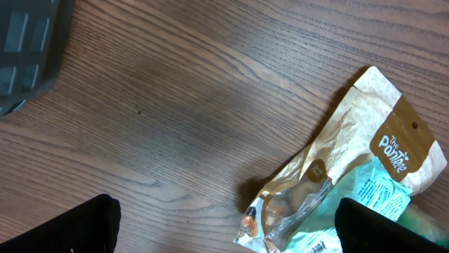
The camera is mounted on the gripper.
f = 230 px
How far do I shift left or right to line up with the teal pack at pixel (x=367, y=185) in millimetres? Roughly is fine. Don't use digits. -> right: one hundred twenty-six millimetres
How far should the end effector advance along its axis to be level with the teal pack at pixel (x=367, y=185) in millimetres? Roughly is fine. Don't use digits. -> eighty-five millimetres
